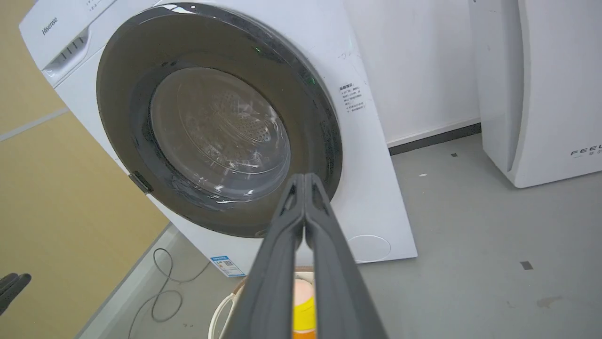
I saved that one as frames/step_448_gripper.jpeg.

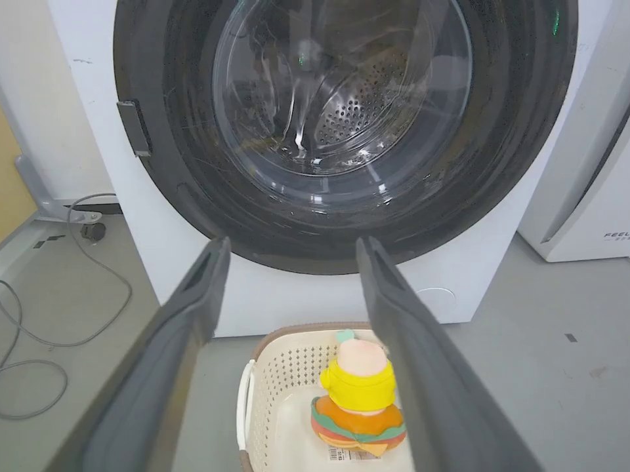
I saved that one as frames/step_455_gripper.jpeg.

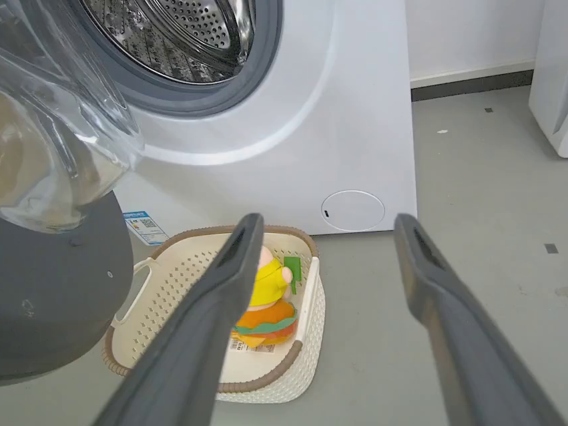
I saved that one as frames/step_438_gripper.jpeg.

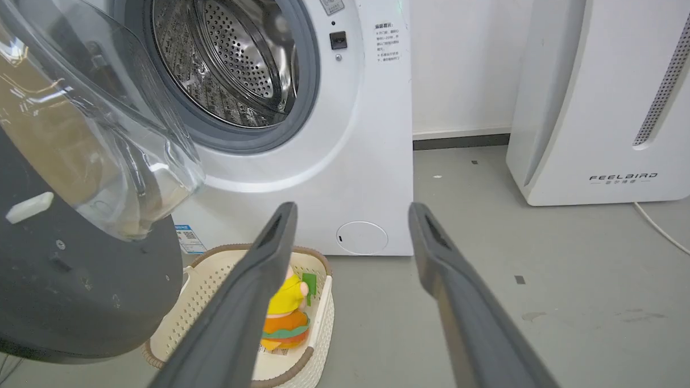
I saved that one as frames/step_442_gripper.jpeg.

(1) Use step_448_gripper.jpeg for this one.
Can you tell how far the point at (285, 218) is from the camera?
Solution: About 8.2 cm
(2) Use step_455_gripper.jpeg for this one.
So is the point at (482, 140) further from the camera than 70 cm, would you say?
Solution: No
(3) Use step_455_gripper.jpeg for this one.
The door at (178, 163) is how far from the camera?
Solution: About 37.5 cm
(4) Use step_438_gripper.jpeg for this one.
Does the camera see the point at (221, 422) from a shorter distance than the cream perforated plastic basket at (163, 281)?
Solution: Yes
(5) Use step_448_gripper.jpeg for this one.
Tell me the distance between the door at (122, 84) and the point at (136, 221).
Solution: About 90.9 cm
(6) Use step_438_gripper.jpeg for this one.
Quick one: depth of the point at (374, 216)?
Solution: About 57.3 cm
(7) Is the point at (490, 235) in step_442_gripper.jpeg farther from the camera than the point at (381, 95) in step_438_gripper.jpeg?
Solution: Yes
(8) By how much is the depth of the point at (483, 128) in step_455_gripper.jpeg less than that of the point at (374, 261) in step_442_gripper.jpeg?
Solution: 28.4 cm
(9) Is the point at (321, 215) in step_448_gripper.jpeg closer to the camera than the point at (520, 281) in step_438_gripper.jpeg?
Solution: Yes
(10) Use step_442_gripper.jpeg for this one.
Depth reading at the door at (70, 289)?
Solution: About 16.7 cm
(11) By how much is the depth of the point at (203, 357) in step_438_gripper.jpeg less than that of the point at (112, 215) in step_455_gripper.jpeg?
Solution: 97.3 cm
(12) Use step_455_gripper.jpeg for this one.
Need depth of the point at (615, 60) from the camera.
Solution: About 60.0 cm
